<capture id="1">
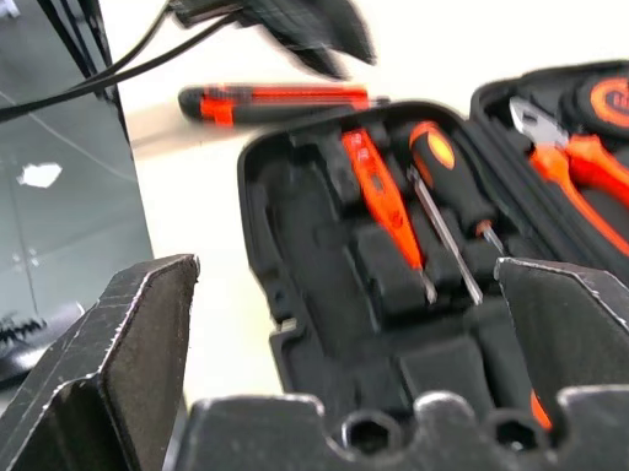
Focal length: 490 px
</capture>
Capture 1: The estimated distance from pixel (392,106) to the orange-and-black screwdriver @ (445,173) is 6.1 cm.
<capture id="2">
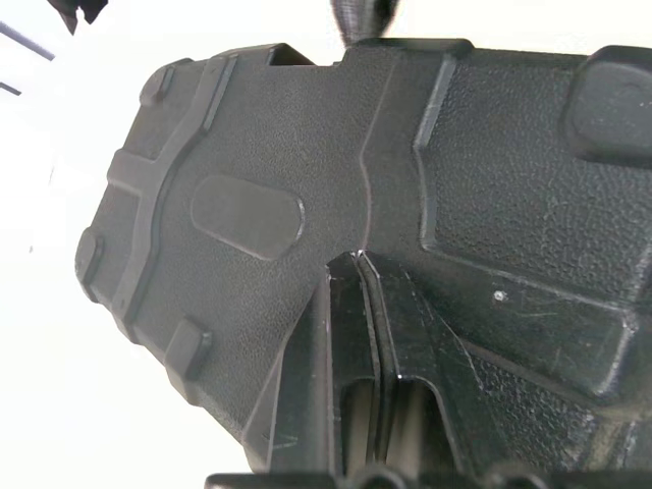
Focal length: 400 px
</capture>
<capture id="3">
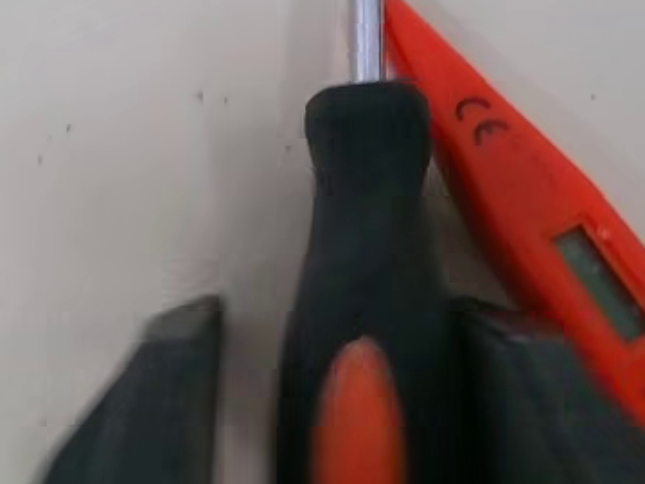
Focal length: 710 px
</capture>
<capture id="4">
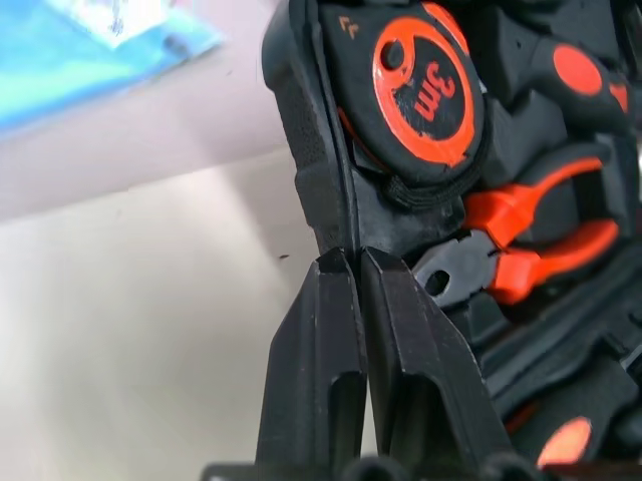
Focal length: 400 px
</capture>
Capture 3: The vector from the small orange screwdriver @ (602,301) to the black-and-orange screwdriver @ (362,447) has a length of 3.7 cm.
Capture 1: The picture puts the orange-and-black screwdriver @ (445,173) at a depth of 27.1 cm.
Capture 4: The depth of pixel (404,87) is 11.2 cm.
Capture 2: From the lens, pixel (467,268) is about 9.2 cm away.
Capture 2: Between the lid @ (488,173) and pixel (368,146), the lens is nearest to the lid @ (488,173).
